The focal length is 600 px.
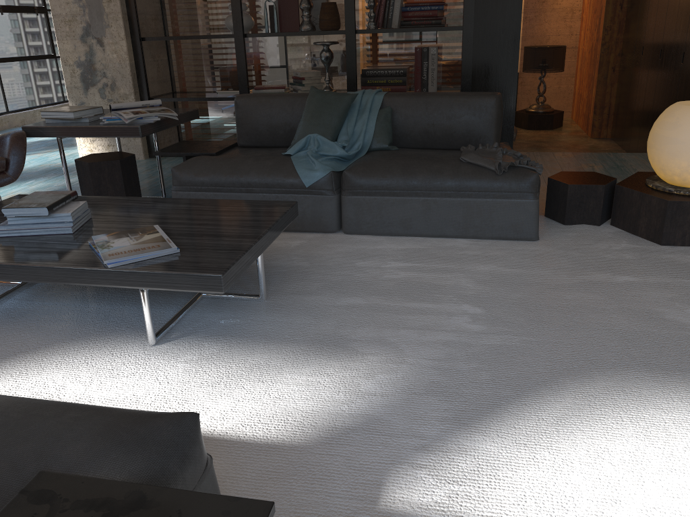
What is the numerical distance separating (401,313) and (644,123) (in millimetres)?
5397

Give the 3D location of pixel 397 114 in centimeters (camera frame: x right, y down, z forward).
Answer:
(31, -86, 355)

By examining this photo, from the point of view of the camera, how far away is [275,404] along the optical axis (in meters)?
1.81

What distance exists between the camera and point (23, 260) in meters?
2.15

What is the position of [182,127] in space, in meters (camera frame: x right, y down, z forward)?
(-1.64, -1.32, 6.03)

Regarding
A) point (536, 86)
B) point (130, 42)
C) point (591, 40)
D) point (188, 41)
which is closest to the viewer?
point (130, 42)

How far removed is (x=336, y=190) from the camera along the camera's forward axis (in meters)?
3.24

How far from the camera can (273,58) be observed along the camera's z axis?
559 centimetres

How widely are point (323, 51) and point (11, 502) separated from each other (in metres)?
4.58

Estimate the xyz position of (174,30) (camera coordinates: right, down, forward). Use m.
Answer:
(-1.62, -2.17, 5.69)

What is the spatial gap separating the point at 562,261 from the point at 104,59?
4.29m

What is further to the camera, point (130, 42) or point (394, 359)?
point (130, 42)

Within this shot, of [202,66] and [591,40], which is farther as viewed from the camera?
[591,40]

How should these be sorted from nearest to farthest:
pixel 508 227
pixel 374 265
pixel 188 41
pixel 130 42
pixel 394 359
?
pixel 394 359, pixel 374 265, pixel 508 227, pixel 130 42, pixel 188 41

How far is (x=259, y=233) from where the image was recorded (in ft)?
7.71

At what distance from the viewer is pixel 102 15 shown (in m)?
5.06

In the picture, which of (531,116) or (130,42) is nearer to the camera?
(130,42)

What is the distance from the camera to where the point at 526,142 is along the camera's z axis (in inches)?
316

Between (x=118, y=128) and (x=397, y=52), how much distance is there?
278cm

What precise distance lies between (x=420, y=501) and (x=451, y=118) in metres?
2.51

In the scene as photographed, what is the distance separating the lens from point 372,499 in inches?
56.4

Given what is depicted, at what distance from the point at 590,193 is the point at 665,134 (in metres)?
0.45

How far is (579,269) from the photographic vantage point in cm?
271
